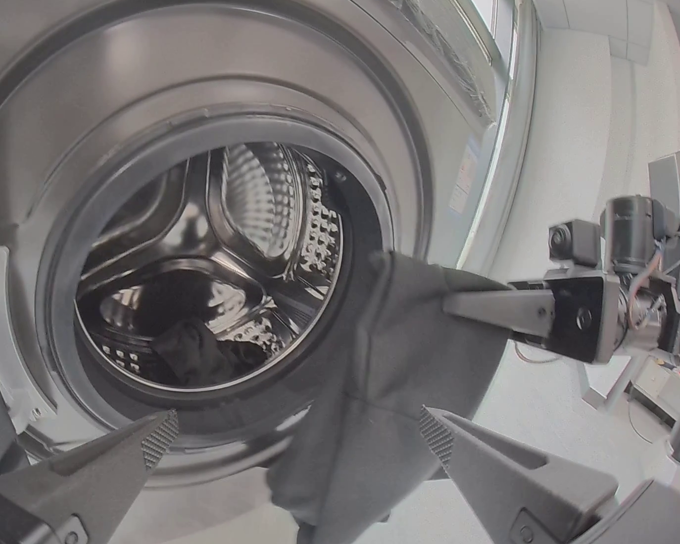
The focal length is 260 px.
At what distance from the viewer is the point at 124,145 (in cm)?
8.9

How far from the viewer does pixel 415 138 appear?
235mm

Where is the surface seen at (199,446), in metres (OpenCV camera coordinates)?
(-0.136, 0.179, 0.201)

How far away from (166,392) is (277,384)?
0.144m

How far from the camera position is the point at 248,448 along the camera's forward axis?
0.257m

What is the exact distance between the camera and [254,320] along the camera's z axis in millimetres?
531

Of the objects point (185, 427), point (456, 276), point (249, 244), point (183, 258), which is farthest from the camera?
point (249, 244)

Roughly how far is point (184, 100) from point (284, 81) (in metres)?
0.064

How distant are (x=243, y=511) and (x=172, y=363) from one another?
0.317m

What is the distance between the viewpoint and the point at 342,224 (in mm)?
303

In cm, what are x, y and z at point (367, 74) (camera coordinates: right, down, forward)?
(2.7, -15.1, 17.2)

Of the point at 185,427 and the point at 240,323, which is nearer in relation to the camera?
the point at 185,427

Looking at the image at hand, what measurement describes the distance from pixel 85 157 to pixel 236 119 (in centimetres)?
8.2

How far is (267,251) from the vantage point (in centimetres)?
51.5

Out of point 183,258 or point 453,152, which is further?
point 183,258

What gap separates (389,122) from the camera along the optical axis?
8.21 inches

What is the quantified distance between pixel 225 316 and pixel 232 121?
0.477 metres

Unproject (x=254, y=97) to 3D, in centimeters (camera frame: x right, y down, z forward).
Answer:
(-4.6, -10.3, 12.8)

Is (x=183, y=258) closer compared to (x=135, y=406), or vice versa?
(x=135, y=406)

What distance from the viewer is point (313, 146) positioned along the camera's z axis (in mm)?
164

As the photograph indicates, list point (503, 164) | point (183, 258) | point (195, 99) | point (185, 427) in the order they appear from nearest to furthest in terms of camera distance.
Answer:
point (195, 99) → point (185, 427) → point (183, 258) → point (503, 164)

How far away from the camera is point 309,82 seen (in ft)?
0.485

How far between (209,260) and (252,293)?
137mm
